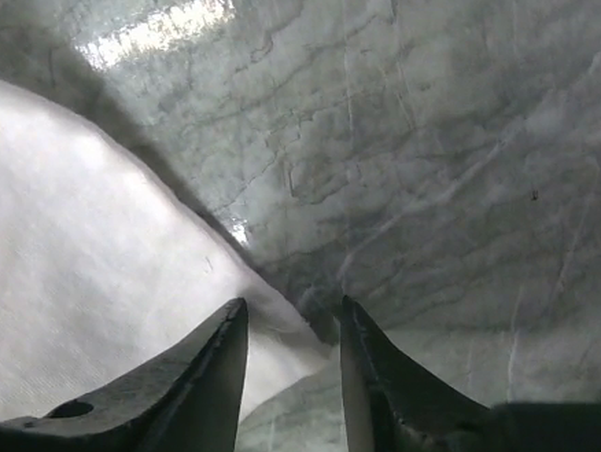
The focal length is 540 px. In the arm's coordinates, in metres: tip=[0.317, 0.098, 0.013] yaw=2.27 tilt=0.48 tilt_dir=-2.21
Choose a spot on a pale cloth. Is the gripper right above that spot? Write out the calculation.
Pale cloth: pixel (33, 264)
Where the gripper would land: (293, 308)
Gap right in the picture ~ -0.069 m
Gap up in the picture ~ 0.015 m
Picture right, in the arm's axes = (cos(yaw), sin(yaw)) = (cos(2.27), sin(2.27)) = (-0.644, 0.765)
Picture up, in the arm's axes = (-sin(yaw), cos(yaw)) = (-0.765, -0.644)
Move = gap right * picture right + gap up * picture up = -0.069 * (-0.644, 0.765) + 0.015 * (-0.765, -0.644) = (0.033, -0.062) m
Goal = tip + move = (0.317, 0.098) + (0.033, -0.062) = (0.350, 0.036) m
Distance to move = sqrt(0.033**2 + (-0.062)**2) = 0.070 m
Lined up (within 0.02 m)? 0.070 >= 0.02, so no
